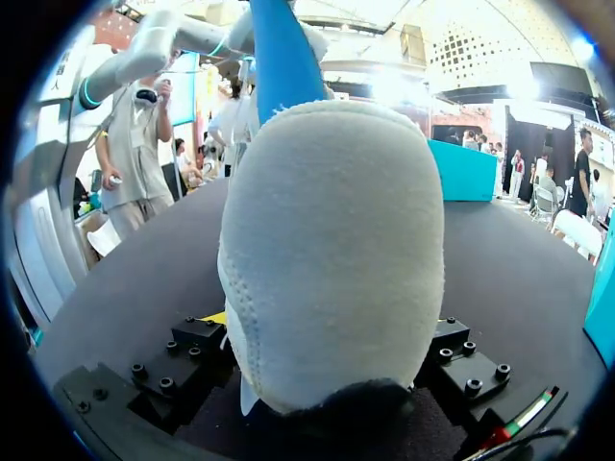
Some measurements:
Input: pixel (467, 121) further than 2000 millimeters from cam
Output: Yes
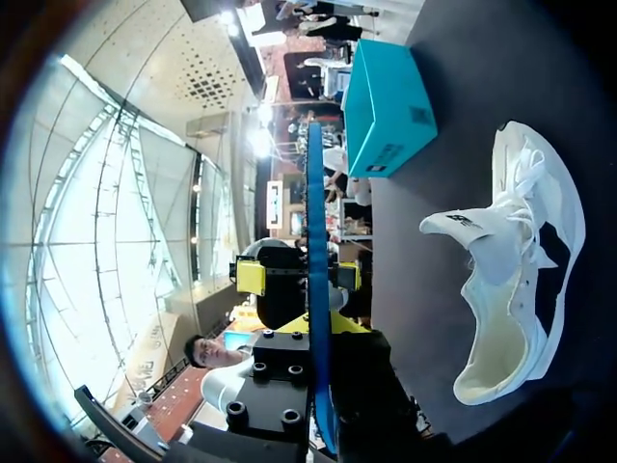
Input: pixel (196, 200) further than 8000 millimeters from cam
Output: No
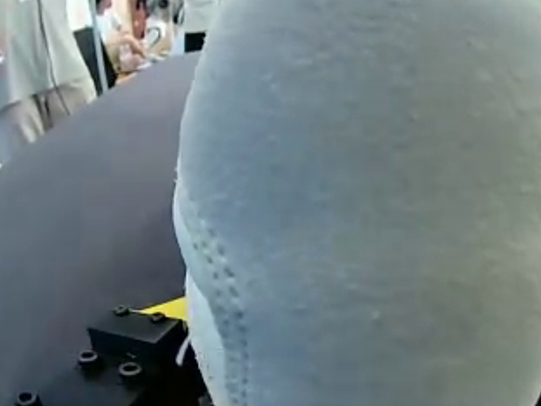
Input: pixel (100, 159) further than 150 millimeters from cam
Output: Yes
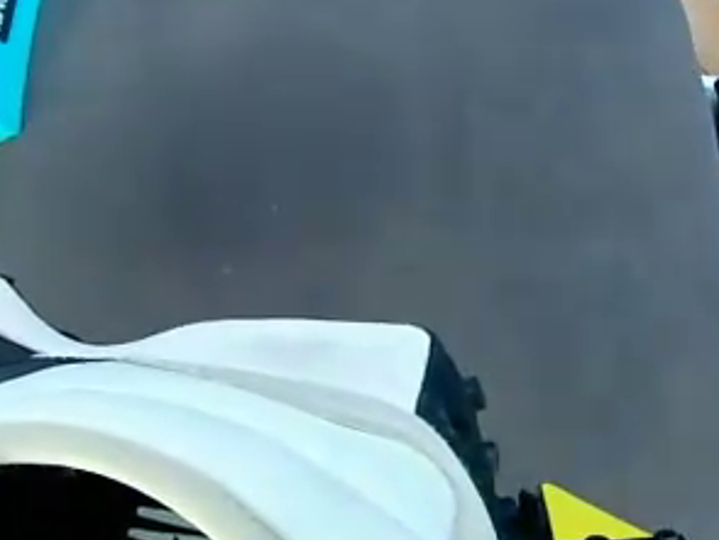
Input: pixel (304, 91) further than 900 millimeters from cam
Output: No
